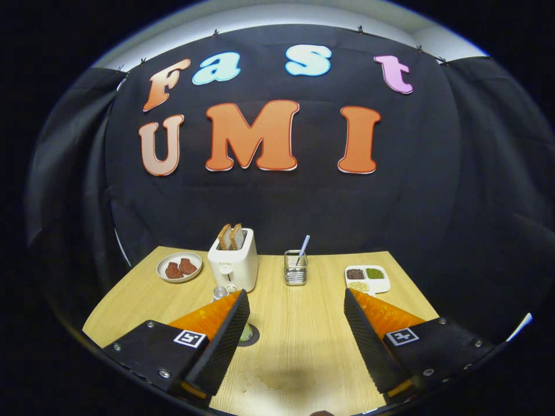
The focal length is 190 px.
[request] Depth of the utensil at column 296, row 267 from the viewer?
[reply] 59.0 cm.
[request] Depth of the dark round coaster at column 252, row 338 from the viewer?
[reply] 34.9 cm.
[request] Depth of the white toaster at column 234, row 265 from the viewer?
[reply] 48.7 cm.
[request] Depth of the wooden table at column 298, row 347 from the viewer?
[reply] 31.7 cm.
